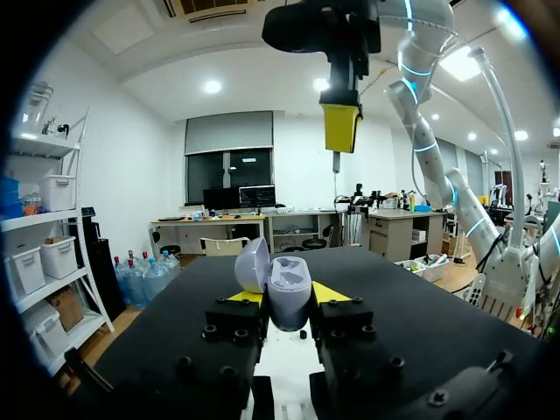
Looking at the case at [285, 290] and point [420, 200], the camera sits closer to the case at [285, 290].
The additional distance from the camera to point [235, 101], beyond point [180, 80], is 2.8 ft.
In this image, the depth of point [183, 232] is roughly 8.8 ft.
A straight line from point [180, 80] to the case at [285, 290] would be 8.3 ft long.
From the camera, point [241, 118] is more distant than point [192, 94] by 2.9 ft.
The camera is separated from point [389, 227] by 5.5 ft.
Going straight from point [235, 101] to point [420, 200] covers 12.4 ft.
